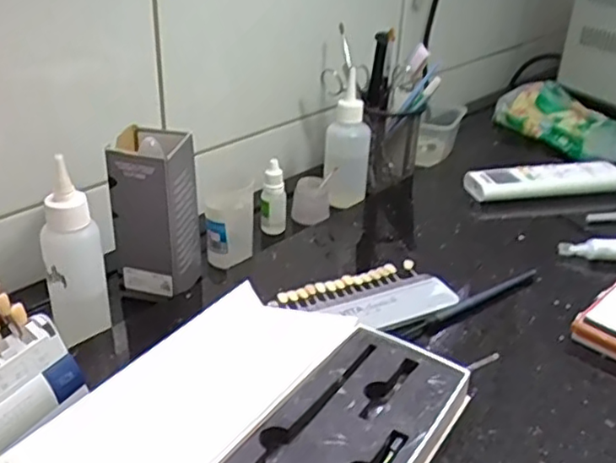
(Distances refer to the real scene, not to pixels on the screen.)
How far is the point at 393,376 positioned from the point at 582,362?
15.3 centimetres

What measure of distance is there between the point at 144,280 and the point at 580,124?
1.810 feet

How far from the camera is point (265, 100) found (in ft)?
2.496

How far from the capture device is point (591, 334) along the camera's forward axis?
1.523ft

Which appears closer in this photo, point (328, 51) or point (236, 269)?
point (236, 269)

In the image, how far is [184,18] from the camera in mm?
766

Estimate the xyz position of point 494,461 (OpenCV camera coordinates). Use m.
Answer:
(0.109, 0.134, 0.379)

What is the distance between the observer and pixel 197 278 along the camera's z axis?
559 millimetres

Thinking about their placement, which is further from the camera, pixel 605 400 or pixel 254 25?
pixel 254 25

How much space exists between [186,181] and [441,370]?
24.2cm

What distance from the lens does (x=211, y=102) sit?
79.9 cm

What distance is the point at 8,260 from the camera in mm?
549

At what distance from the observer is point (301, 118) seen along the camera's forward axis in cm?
74.6

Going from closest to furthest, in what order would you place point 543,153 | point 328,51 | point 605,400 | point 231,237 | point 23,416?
point 23,416 < point 605,400 < point 231,237 < point 328,51 < point 543,153

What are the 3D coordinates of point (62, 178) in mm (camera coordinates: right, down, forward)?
(-161, -35, 425)

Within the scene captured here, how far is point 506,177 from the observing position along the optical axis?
0.682 meters

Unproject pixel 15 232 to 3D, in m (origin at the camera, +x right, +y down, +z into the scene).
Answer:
(-0.246, 0.001, 0.544)

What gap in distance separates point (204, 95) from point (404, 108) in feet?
0.870

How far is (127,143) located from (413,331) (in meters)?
0.264

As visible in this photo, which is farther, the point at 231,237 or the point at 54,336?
the point at 231,237

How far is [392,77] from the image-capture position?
0.641 metres

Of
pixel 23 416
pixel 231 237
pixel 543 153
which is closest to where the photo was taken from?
pixel 23 416

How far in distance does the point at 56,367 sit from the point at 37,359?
13 millimetres
